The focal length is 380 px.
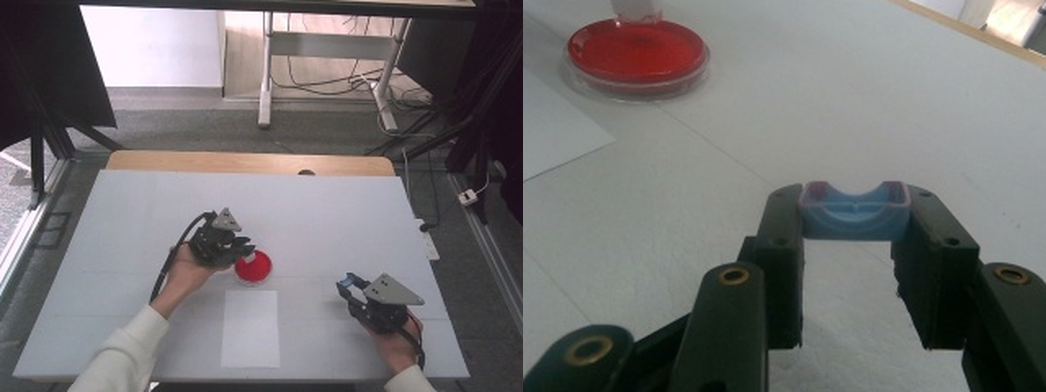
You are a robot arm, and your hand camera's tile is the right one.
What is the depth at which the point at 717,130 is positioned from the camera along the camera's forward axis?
0.206 m

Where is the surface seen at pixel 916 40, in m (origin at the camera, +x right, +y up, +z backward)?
(0.119, 0.139, -0.325)

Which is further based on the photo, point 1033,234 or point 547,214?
point 1033,234

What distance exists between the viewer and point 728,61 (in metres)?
0.259

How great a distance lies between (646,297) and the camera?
13.6 cm

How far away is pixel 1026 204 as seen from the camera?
194mm

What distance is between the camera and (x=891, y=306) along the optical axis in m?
0.144

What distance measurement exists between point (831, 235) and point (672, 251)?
0.299 ft

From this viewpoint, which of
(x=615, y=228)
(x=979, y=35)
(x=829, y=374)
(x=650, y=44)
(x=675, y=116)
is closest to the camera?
(x=829, y=374)

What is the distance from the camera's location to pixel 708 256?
0.495 ft

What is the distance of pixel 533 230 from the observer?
151 millimetres

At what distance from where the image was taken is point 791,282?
0.064 m

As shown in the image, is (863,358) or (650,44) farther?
(650,44)

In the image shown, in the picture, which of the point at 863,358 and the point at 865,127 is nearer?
the point at 863,358

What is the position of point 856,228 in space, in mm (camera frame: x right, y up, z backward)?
(15, -7, -77)

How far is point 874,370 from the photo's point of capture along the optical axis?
4.97 inches

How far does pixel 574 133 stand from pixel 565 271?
0.263 ft

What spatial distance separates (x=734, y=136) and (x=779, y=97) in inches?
1.95

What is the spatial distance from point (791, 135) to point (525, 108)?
13.6cm

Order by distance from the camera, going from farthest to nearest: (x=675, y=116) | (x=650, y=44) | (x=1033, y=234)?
(x=650, y=44), (x=675, y=116), (x=1033, y=234)

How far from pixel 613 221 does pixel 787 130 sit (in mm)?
102

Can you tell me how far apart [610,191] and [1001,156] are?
0.715ft

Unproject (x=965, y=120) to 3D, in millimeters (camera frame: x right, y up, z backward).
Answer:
(123, 52, -245)
